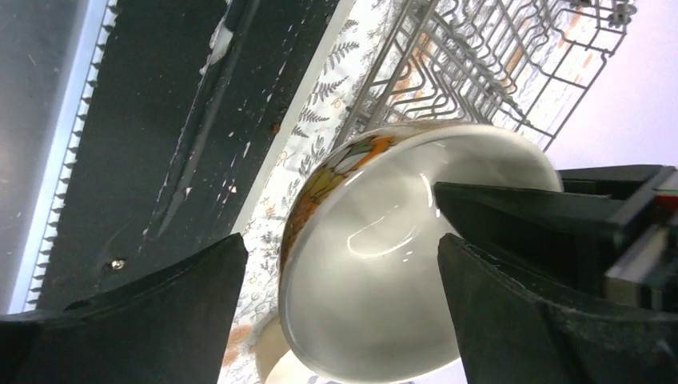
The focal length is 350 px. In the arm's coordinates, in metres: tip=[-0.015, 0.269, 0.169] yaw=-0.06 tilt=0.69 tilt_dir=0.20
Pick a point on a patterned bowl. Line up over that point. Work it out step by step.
Patterned bowl: at (365, 322)
Going straight down, the gripper lands at: (198, 104)
Offset right in the picture ≈ -0.002 m
Offset up in the picture ≈ -0.041 m
Picture right, in the arm's axes = (cos(yaw), sin(yaw)) = (cos(-0.06), sin(-0.06)) = (0.998, -0.060)
Picture up, in the arm's axes = (-sin(yaw), cos(yaw)) = (0.060, 0.998)
Move = offset right × picture right + offset up × picture up = -0.002 × (0.998, -0.060) + (-0.041) × (0.060, 0.998) = (-0.004, -0.041) m
Target = tip + move = (-0.015, 0.269) + (-0.004, -0.041) = (-0.019, 0.228) m
Distance to move = √((-0.004)² + (-0.041)²) = 0.041 m
Lined up to begin with (within 0.02 m)? 0.041 ≥ 0.02, so no
